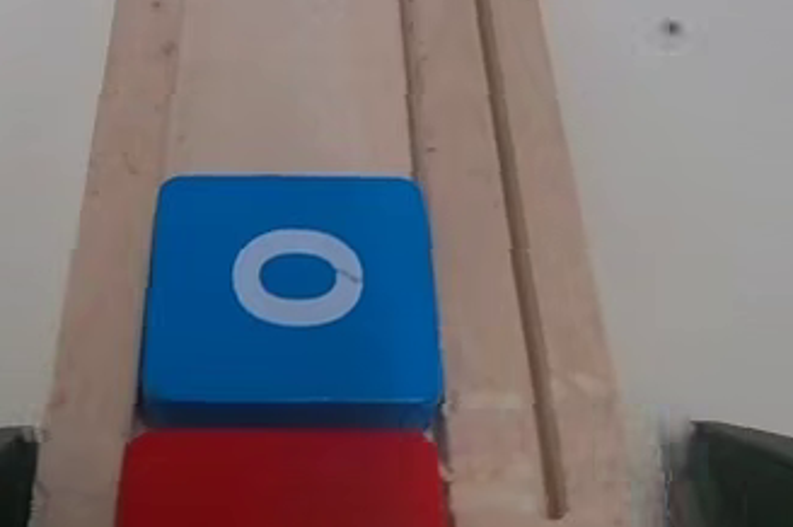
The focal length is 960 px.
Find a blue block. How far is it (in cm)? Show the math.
Location: (291, 315)
Edges: (146, 302), (433, 302)
Apparent size = 433 - 146 = 287 px
True size: about 2.9 cm
Depth = focal length * true size / apparent size = 960 * 2.9 / 287 = 9.7 cm
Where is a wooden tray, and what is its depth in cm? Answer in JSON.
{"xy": [327, 13], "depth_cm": 12.8}
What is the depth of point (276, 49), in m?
0.124
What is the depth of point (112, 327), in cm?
10.2
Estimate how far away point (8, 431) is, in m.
0.093
